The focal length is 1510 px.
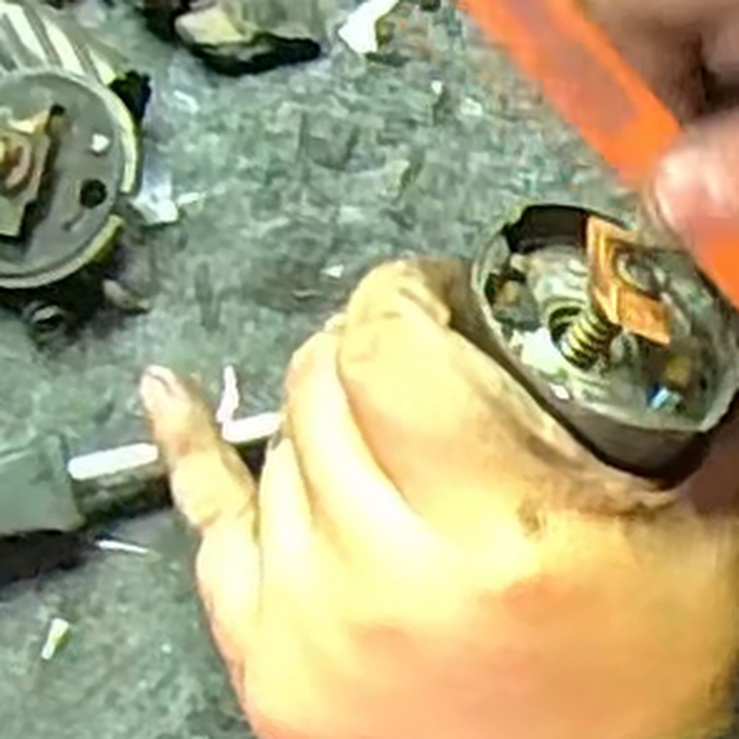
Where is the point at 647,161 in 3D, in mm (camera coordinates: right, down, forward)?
(43, -33, 236)

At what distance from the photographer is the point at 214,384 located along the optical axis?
325 mm

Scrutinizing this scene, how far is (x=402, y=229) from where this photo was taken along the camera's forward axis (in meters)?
0.340

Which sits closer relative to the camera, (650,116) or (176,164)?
(650,116)

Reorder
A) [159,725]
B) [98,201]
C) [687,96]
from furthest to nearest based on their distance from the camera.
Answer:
[98,201]
[159,725]
[687,96]

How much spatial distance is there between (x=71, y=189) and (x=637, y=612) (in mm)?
149

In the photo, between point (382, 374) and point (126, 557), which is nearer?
point (382, 374)

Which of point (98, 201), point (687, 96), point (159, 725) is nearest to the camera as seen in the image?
point (687, 96)

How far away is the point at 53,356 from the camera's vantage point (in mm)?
327

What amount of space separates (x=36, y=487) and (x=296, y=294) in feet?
0.248

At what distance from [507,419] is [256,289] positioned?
0.357ft

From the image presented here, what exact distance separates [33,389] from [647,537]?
0.456 feet

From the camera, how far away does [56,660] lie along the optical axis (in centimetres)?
29.6

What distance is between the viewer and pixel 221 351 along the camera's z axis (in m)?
0.328

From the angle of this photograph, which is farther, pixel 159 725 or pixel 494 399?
pixel 159 725

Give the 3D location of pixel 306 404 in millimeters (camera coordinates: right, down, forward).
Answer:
(-11, 6, 266)

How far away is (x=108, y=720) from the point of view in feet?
0.951

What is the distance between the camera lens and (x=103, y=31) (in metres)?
0.365

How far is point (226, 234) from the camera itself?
0.341 metres

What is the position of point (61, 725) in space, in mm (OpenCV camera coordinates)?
(-59, 68, 290)

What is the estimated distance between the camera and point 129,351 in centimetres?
32.8

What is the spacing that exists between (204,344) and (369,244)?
44 millimetres

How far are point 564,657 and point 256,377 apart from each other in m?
0.107
